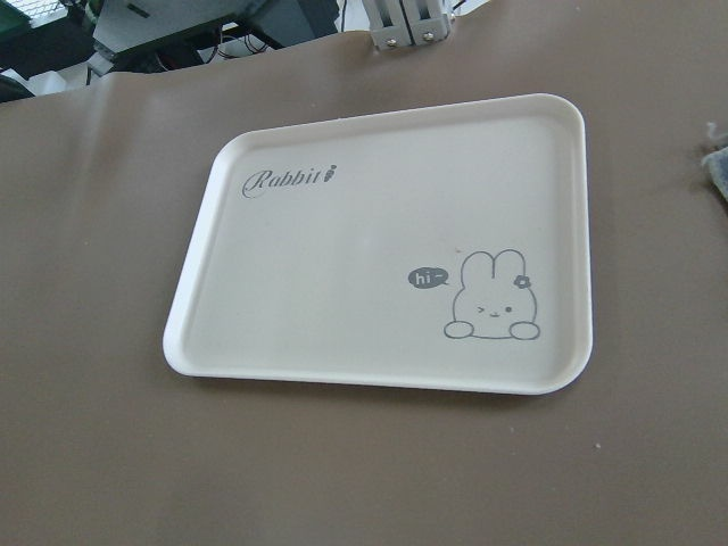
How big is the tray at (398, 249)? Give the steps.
Actual span ≈ 30.8 cm
Edges: (190, 244), (587, 244)
Span in the image = 587 − 190 = 397 px
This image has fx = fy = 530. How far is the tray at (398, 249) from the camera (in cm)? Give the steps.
Depth = focal length × actual span ÷ span in the image = 530 × 30.8 ÷ 397 = 41.1 cm
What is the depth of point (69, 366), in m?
0.448
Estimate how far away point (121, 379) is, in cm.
42.4
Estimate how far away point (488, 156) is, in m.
0.392
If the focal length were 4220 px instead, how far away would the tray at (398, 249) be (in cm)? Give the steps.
Depth = focal length × actual span ÷ span in the image = 4220 × 30.8 ÷ 397 = 327.4 cm
